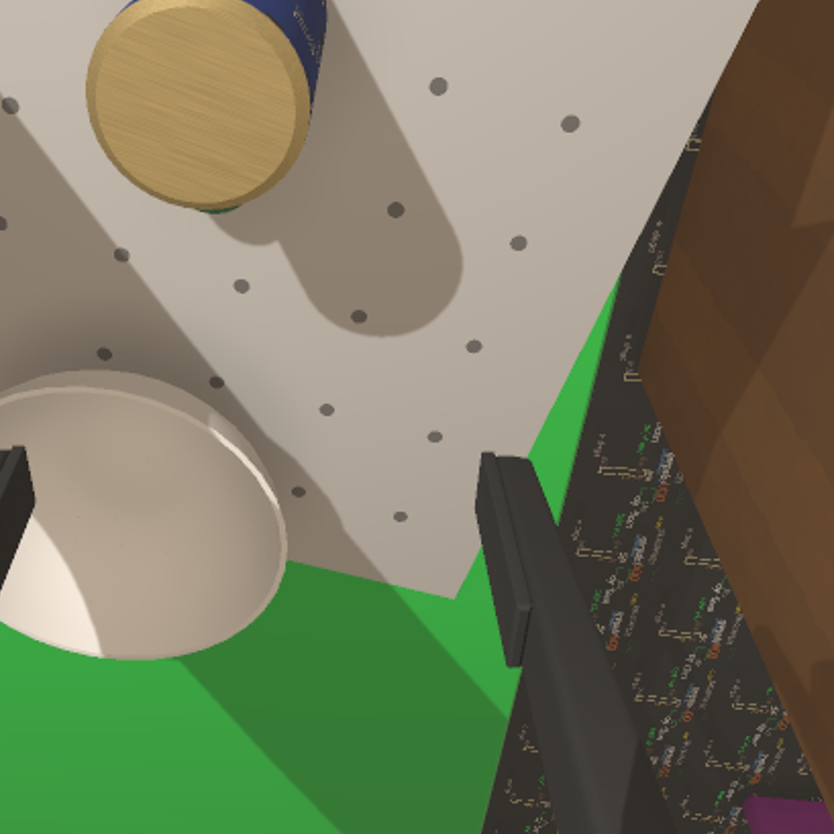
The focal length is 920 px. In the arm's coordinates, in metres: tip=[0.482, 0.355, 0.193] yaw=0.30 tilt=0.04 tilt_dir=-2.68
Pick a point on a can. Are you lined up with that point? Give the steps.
Can: at (213, 72)
Going straight down, the gripper lands at: (327, 34)
Error right in the picture ~ -0.027 m
Error up in the picture ~ 0.019 m (measured in the arm's xy plane; from this camera angle, the point appears below the landing spot)
Picture right, in the arm's axes = (cos(yaw), sin(yaw)) = (cos(0.30), sin(0.30)) = (0.955, 0.296)
Picture up, in the arm's axes = (-sin(yaw), cos(yaw)) = (-0.296, 0.955)
Move = error right * picture right + error up * picture up = -0.027 * (0.955, 0.296) + 0.019 * (-0.296, 0.955) = (-0.031, 0.010) m
Goal = tip + move = (0.482, 0.355) + (-0.031, 0.010) = (0.451, 0.365) m
Length of the move = sqrt((-0.031)**2 + 0.010**2) = 0.033 m
Lined up (within 0.02 m)? 0.033 >= 0.02, so no
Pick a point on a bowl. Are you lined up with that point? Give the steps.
Bowl: at (125, 514)
Going straight down, the gripper lands at: (327, 34)
Error right in the picture ~ -0.108 m
Error up in the picture ~ -0.262 m
Picture right, in the arm's axes = (cos(yaw), sin(yaw)) = (cos(0.30), sin(0.30)) = (0.955, 0.296)
Picture up, in the arm's axes = (-sin(yaw), cos(yaw)) = (-0.296, 0.955)
Move = error right * picture right + error up * picture up = -0.108 * (0.955, 0.296) + (-0.262) * (-0.296, 0.955) = (-0.026, -0.282) m
Goal = tip + move = (0.482, 0.355) + (-0.026, -0.282) = (0.456, 0.073) m
Length of the move = sqrt((-0.026)**2 + (-0.282)**2) = 0.283 m
Lined up (within 0.02 m)? 0.283 >= 0.02, so no
